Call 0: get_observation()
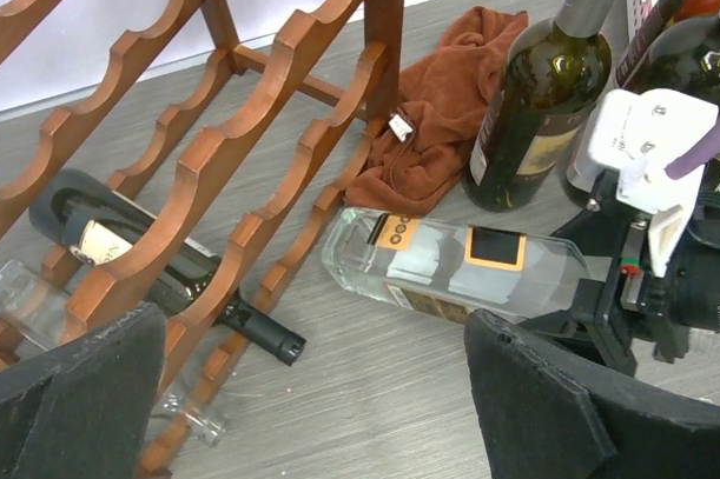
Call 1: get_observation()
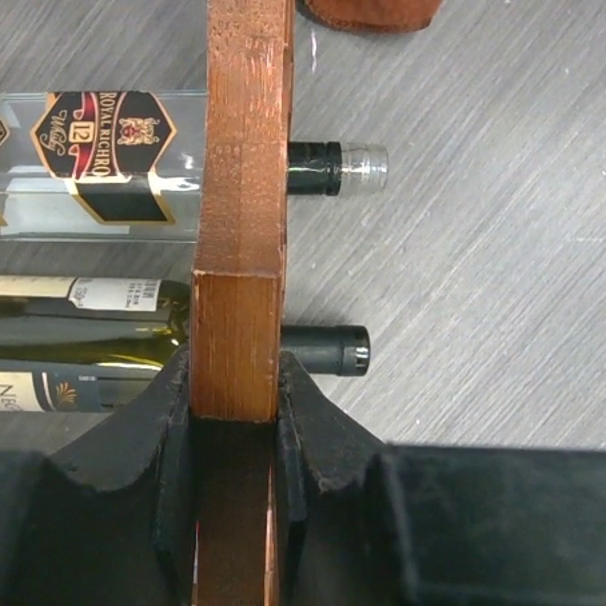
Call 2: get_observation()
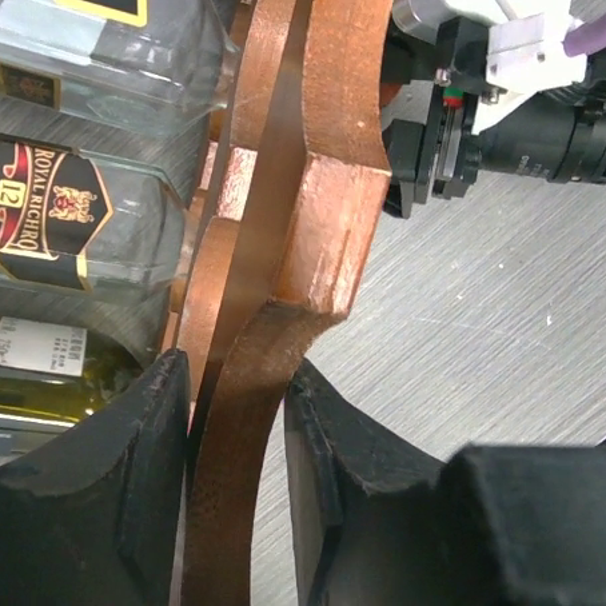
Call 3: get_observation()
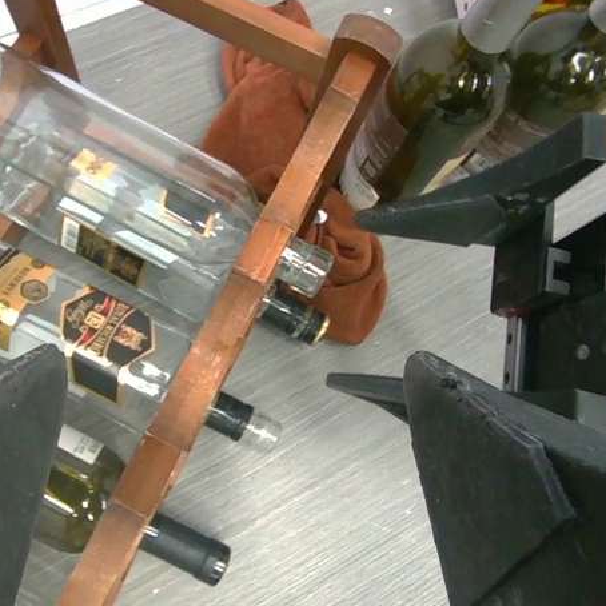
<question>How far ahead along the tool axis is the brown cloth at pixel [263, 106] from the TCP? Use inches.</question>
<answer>about 14.0 in</answer>
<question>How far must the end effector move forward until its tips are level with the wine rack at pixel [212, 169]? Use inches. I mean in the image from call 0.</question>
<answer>about 5.6 in</answer>
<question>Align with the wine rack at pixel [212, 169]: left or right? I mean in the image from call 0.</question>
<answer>left</answer>
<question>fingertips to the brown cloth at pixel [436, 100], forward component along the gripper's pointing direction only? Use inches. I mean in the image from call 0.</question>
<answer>about 15.1 in</answer>
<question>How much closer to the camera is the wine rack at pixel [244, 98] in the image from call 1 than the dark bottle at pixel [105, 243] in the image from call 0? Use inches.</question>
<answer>13.8 in</answer>
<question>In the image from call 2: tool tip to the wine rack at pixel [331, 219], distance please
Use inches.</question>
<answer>about 2.5 in</answer>
